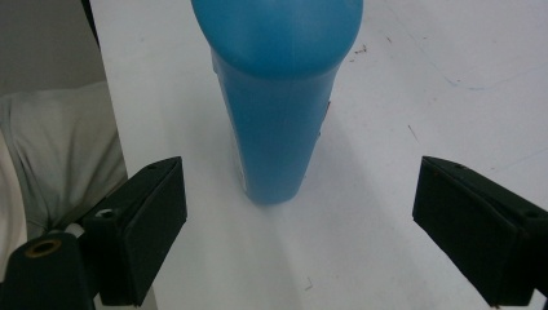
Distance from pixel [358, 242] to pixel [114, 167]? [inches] roughly 14.0 in
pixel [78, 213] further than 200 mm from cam yes
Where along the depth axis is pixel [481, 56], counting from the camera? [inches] roughly 11.2 in
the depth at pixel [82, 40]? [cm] roughly 108.9 cm
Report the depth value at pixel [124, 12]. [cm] roughly 29.0 cm
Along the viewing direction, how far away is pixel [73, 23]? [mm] roughly 1117 mm
